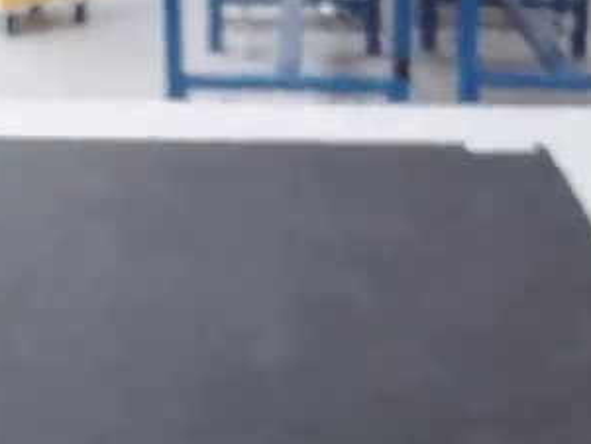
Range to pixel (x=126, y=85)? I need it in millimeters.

4032 mm

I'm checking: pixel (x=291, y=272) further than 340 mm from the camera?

yep

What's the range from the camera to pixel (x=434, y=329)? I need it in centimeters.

67.2 cm

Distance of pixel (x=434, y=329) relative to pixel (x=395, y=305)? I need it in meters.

0.040 m

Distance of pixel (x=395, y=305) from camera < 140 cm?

yep

